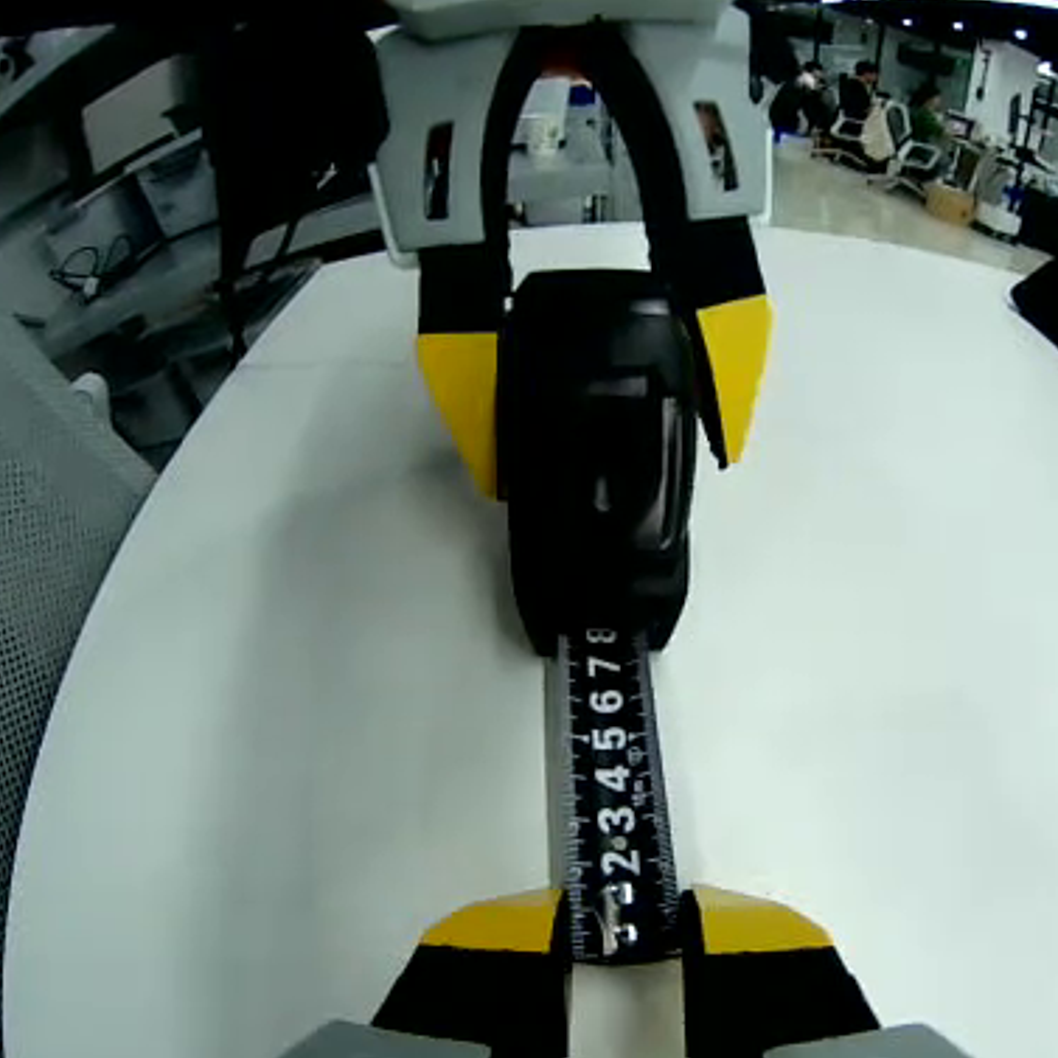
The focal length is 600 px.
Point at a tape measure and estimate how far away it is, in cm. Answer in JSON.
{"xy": [621, 879], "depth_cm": 11.9}
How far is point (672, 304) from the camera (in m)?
0.122
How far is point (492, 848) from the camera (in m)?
0.132
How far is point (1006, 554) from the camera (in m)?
0.188
